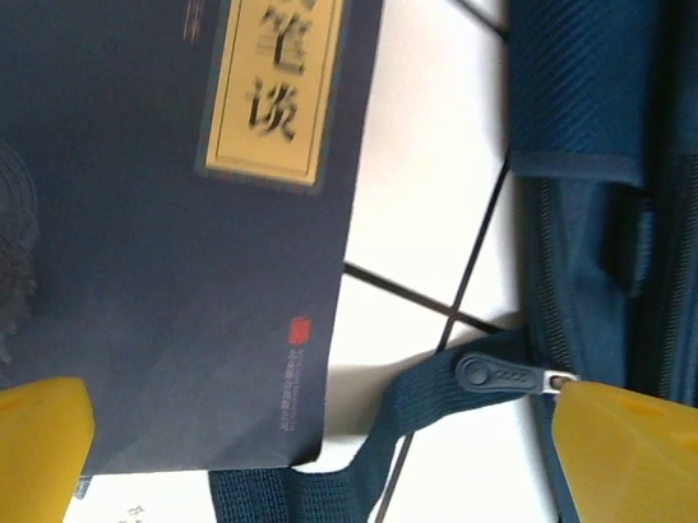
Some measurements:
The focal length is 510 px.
[request] Is the thin navy yellow-labelled booklet located at 102,166 on the left-hand side of the gripper? Reply YES or NO.
[reply] YES.
[request] Based on this camera view, which vertical direction (down or up) increases the gripper's clearance from the thin navy yellow-labelled booklet located at 102,166?
[reply] Down.
[request] Which horizontal direction does the dull gold label located at 281,38 take toward the thin navy yellow-labelled booklet located at 102,166 in this image, right or left?
[reply] Left.
